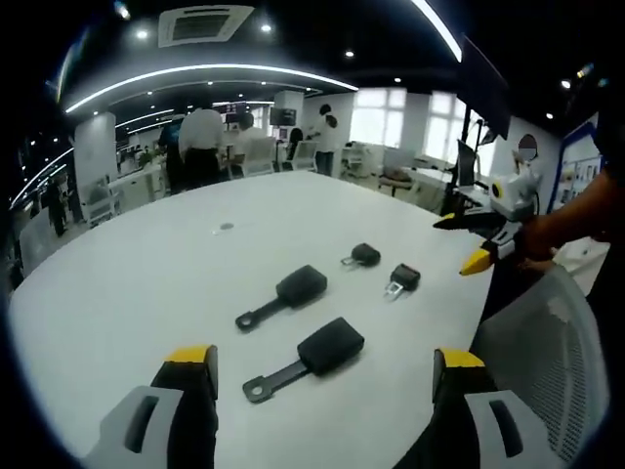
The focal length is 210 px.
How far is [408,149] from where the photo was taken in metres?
4.210

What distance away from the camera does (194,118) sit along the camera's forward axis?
5.244ft

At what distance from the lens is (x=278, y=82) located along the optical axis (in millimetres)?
4192

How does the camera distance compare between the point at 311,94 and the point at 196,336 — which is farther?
the point at 311,94

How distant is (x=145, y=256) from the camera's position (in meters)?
0.373

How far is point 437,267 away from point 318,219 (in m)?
0.353

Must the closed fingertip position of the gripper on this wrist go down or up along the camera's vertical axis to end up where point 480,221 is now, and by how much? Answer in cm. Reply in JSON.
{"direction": "up", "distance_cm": 11.1}

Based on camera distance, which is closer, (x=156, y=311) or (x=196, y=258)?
(x=156, y=311)

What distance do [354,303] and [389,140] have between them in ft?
17.500

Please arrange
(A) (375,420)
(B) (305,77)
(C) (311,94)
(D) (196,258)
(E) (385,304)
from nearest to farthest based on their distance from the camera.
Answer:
(A) (375,420) < (E) (385,304) < (D) (196,258) < (B) (305,77) < (C) (311,94)

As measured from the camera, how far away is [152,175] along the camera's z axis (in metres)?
1.848

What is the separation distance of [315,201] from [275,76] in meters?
5.421

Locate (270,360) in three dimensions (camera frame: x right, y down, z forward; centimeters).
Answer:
(-6.4, 13.6, 22.9)

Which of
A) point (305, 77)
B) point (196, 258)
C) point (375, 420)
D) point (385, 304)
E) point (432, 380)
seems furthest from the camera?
point (305, 77)

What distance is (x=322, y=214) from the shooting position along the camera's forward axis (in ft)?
2.082

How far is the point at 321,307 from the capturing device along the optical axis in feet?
1.031

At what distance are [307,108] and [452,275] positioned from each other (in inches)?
280.88

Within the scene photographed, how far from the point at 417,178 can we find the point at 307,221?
2.163 meters

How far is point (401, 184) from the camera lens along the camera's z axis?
3.179m

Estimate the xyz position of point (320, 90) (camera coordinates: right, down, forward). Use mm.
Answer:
(-28, -4928, 4930)

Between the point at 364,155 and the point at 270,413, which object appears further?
the point at 364,155

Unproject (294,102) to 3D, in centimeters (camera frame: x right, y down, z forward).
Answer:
(-81.9, -448.0, 499.6)

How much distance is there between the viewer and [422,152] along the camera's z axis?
4.054 m

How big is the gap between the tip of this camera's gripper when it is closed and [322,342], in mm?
123

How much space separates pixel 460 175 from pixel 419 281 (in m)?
0.727

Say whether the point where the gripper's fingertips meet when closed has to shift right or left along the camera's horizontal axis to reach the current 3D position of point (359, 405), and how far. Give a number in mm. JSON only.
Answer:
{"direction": "right", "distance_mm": 40}

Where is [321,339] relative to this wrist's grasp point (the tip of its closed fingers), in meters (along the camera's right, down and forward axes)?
(-0.003, 0.047, 0.116)
